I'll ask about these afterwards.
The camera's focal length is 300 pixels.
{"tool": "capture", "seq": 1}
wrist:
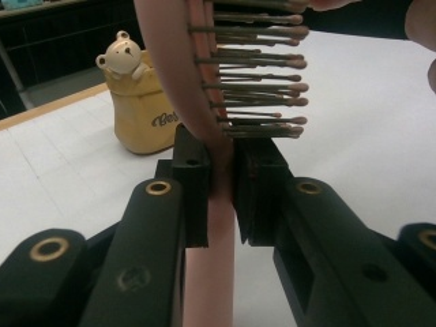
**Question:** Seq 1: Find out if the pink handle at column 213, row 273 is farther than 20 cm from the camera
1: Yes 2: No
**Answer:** 2

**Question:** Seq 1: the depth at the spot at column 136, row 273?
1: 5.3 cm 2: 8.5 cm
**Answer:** 1

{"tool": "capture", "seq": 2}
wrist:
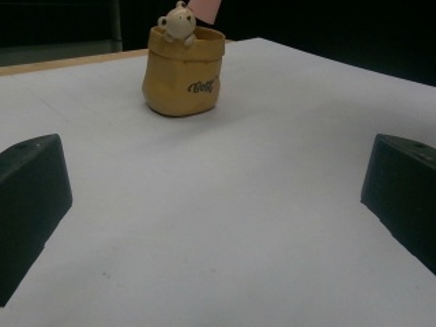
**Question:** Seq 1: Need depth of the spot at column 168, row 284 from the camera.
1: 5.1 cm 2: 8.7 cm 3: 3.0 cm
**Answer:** 1

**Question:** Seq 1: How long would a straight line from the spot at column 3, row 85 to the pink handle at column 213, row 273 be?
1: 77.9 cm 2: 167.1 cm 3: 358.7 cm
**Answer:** 2

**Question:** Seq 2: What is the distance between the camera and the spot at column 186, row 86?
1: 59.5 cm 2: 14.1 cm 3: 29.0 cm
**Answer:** 3

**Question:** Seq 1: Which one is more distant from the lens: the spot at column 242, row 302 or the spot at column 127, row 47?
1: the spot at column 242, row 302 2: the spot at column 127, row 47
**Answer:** 2

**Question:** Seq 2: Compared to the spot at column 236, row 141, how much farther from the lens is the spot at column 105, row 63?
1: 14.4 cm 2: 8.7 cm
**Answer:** 1

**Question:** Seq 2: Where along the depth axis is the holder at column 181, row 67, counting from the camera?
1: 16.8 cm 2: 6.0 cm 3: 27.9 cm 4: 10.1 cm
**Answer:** 3

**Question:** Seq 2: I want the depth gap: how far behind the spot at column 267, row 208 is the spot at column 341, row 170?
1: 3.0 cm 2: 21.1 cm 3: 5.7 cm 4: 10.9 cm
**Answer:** 3

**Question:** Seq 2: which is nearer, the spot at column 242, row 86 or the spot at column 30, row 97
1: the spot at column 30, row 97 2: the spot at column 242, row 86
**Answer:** 1

